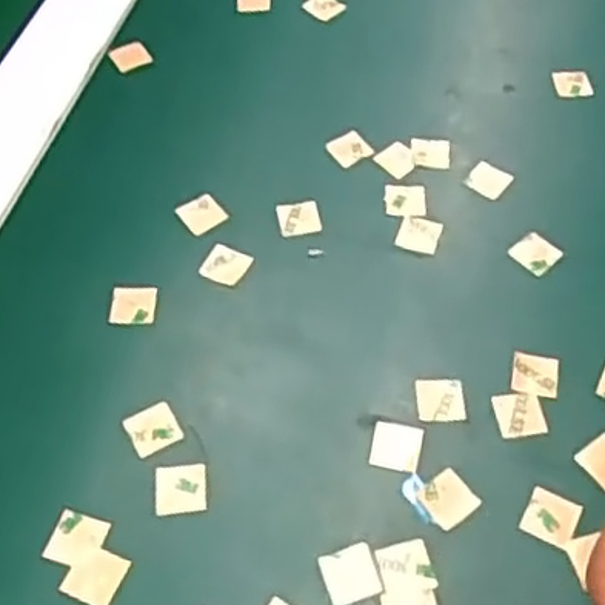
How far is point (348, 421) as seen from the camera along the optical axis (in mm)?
326

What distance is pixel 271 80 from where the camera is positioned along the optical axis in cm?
42.2

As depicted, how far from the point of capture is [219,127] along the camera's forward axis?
1.322 ft

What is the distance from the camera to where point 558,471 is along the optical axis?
31.4 cm

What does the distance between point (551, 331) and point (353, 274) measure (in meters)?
0.07

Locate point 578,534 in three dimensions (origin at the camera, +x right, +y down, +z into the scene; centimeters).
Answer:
(8.3, 7.0, 30.1)

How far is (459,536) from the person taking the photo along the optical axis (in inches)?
11.90

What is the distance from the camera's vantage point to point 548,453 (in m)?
0.32

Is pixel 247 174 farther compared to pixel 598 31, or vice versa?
pixel 598 31

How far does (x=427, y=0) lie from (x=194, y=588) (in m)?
0.29

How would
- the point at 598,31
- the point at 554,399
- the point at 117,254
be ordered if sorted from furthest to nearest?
the point at 598,31 > the point at 117,254 > the point at 554,399

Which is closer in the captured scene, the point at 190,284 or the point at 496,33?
the point at 190,284

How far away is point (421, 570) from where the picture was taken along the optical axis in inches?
11.68

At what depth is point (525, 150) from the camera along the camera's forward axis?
1.299 feet

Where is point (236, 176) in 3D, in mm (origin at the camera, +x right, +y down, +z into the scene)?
(-26, -50, 385)

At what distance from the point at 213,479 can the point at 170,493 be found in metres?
0.01

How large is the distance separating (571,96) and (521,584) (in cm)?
21.5

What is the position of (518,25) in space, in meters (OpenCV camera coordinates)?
(0.100, -0.128, 0.439)

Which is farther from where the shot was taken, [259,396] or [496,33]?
[496,33]

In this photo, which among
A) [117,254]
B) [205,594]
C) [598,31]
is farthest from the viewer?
[598,31]

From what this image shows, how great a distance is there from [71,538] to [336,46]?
0.24 metres

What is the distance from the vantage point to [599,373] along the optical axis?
0.34 m
